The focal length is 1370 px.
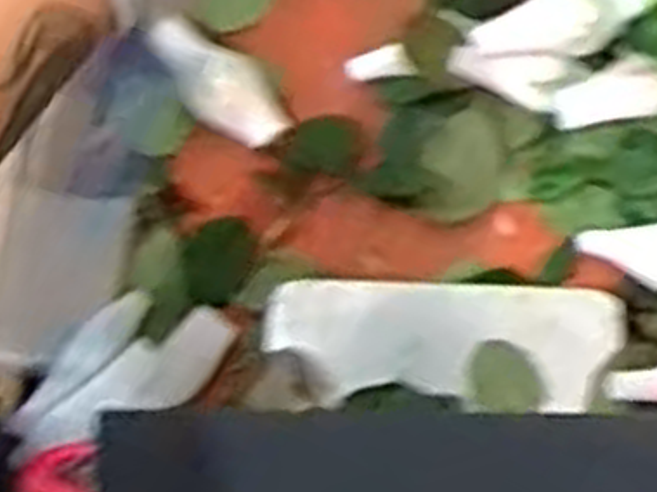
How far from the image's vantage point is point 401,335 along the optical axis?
0.686 meters

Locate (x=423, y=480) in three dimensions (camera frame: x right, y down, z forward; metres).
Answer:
(0.033, 0.083, 0.480)

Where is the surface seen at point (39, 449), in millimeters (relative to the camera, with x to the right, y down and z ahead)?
(-140, 100, 694)

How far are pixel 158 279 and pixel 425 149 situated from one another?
157mm

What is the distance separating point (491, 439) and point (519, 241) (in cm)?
27.1

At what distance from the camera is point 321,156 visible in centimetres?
76.6

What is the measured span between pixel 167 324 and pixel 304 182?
105mm

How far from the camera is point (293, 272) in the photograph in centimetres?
73.3

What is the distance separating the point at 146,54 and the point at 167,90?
27mm

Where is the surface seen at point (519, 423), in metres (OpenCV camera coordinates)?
(0.067, 0.063, 0.476)

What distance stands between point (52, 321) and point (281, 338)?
10.8 cm

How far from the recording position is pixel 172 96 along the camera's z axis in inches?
30.73

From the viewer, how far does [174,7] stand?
2.473 feet

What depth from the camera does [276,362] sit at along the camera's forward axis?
684 mm

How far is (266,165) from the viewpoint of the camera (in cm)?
76.2

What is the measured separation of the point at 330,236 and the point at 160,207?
9.3 centimetres

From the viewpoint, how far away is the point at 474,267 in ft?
2.403

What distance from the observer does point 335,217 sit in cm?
73.6
